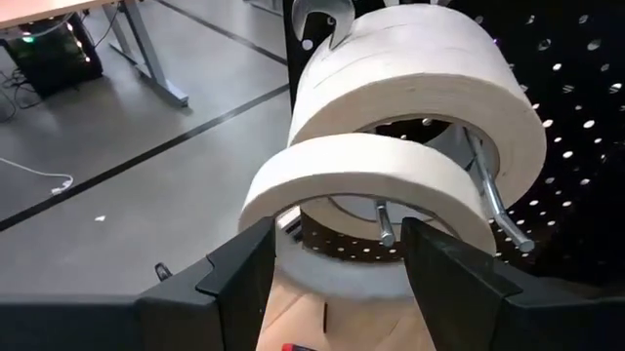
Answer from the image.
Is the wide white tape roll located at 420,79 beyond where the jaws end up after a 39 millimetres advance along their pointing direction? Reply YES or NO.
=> NO.
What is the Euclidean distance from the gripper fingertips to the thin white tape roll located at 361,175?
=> 25 millimetres.
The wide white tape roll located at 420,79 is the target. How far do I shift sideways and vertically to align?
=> Right 28 millimetres; up 50 millimetres.
